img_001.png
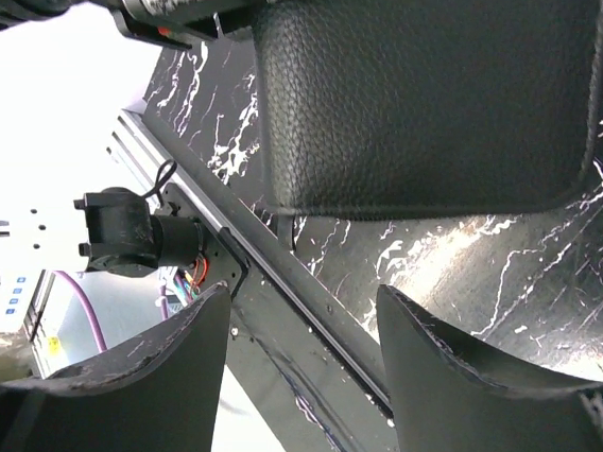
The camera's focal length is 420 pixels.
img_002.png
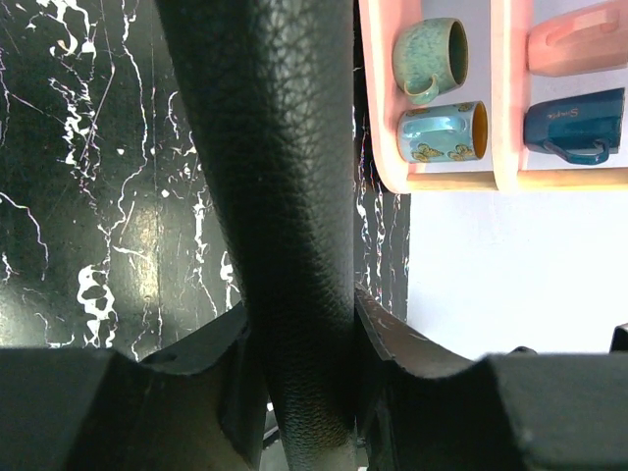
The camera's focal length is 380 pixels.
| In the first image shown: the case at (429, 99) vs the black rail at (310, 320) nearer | case |
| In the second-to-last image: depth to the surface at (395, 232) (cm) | 36.2 |
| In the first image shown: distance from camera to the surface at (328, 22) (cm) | 12.4 |
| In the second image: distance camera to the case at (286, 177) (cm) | 6.7 |
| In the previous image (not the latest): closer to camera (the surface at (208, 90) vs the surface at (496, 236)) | surface at (496, 236) |
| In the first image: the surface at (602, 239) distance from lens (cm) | 26.6 |
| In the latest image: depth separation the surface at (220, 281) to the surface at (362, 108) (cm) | 18.2 |
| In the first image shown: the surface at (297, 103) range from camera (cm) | 13.0 |
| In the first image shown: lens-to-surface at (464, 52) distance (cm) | 12.2 |
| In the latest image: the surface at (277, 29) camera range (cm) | 5.4 |
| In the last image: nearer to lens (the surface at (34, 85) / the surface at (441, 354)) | surface at (441, 354) |
